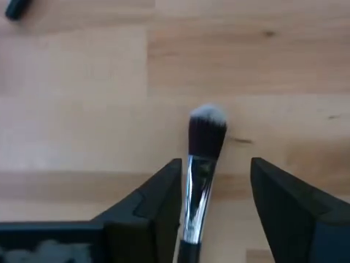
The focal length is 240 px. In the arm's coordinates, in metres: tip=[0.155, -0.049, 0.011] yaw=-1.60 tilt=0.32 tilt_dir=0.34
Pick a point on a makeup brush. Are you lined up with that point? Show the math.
Makeup brush: at (202, 175)
Where the gripper would land: (222, 160)
Error right in the picture ≈ -0.011 m
Error up in the picture ≈ -0.007 m
Picture right, in the arm's axes = (cos(yaw), sin(yaw)) = (cos(-1.60), sin(-1.60)) = (-0.029, -1.000)
Picture up, in the arm's axes = (-sin(yaw), cos(yaw)) = (1.000, -0.029)
Move = error right × picture right + error up × picture up = -0.011 × (-0.029, -1.000) + (-0.007) × (1.000, -0.029) = (-0.007, 0.011) m
Target = tip + move = (0.155, -0.049) + (-0.007, 0.011) = (0.148, -0.038) m
Length of the move = √((-0.007)² + 0.011²) = 0.013 m
Lined up (within 0.02 m)? 0.013 < 0.02, so yes
